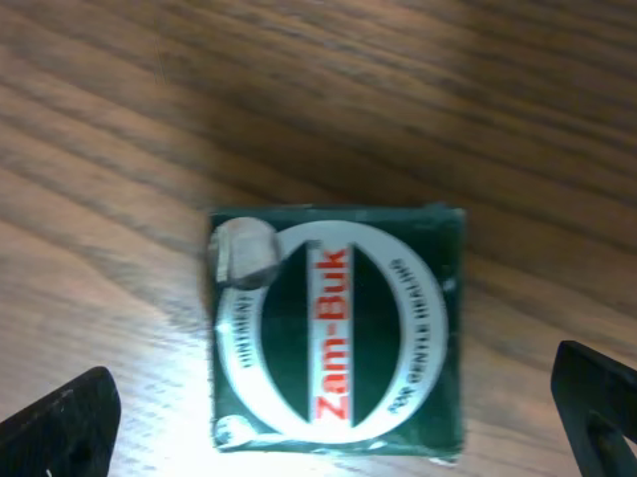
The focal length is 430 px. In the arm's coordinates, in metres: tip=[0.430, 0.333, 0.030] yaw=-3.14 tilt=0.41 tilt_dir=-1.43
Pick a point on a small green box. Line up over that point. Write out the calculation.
Small green box: pixel (337, 277)
Going straight down, the gripper lands at: (321, 379)
Offset right in the image ≈ 0.003 m
Offset up in the image ≈ 0.025 m
Image right, in the arm's axes = (cos(yaw), sin(yaw)) = (cos(-3.14), sin(-3.14)) = (-1.000, -0.002)
Image up, in the arm's axes = (-sin(yaw), cos(yaw)) = (0.002, -1.000)
Move = offset right · image right + offset up · image up = 0.003 · (-1.000, -0.002) + 0.025 · (0.002, -1.000) = (-0.003, -0.025) m
Target = tip + move = (0.430, 0.333) + (-0.003, -0.025) = (0.427, 0.308) m
Length of the move = √((-0.003)² + (-0.025)²) = 0.025 m
Lined up before the move (within 0.02 m)? 0.025 ≥ 0.02, so no
